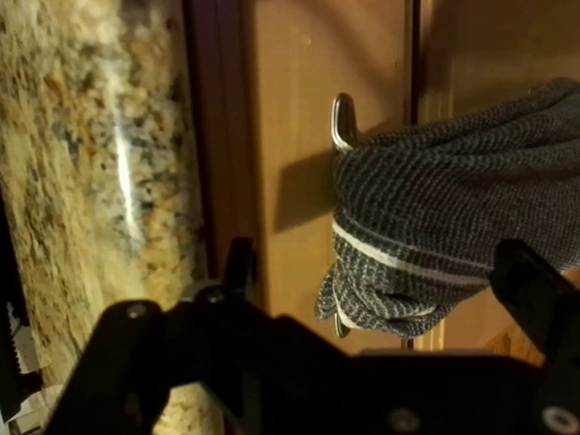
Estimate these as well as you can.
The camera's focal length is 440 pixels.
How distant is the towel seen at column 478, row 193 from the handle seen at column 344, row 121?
7.6 centimetres
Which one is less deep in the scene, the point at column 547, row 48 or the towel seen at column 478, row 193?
The towel seen at column 478, row 193 is nearer the lens.
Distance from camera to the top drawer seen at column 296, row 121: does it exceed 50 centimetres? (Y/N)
N
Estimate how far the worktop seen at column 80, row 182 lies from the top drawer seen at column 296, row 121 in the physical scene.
My estimate is 9.4 centimetres.
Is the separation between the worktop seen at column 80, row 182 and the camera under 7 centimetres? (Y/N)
N
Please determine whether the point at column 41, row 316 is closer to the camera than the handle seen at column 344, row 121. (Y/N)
N
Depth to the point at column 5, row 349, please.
Around 30.6 centimetres.
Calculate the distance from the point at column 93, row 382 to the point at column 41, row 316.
My estimate is 22.0 centimetres.
